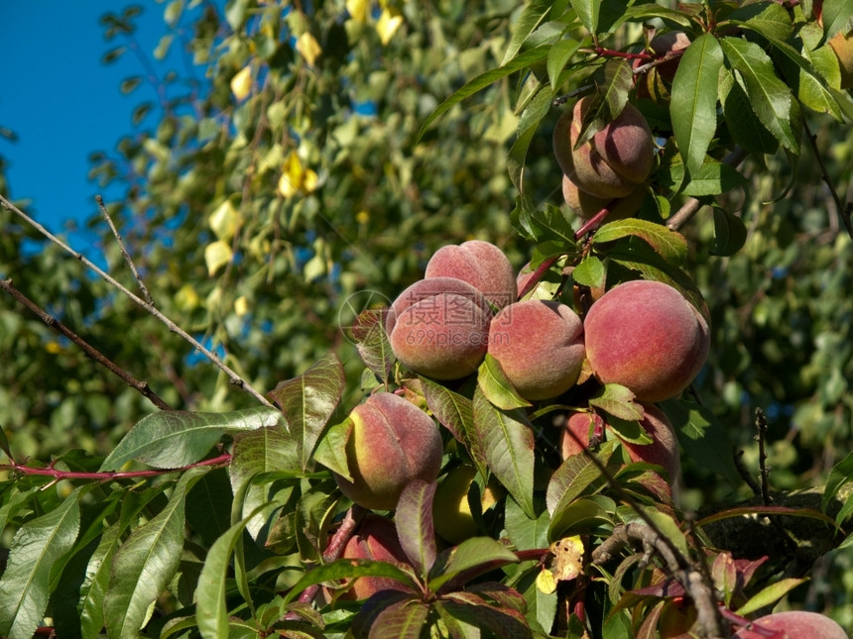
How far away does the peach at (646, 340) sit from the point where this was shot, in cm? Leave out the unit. 76.1
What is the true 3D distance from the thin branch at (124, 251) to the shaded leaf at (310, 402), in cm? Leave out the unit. 18.5
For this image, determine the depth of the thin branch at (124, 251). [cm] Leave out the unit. 84.6
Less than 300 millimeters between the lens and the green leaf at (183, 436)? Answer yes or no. No
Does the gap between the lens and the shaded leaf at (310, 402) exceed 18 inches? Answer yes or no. Yes
